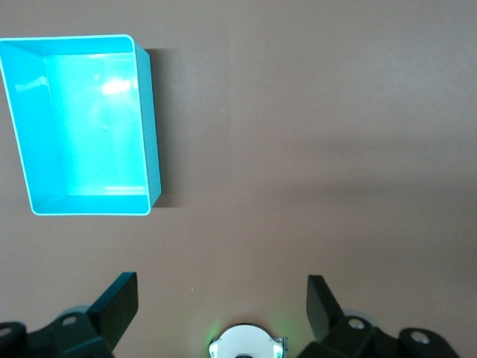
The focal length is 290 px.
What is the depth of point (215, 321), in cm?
72.9
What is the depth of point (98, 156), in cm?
63.4
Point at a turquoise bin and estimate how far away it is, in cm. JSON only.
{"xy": [78, 91], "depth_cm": 60.0}
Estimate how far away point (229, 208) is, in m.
0.651
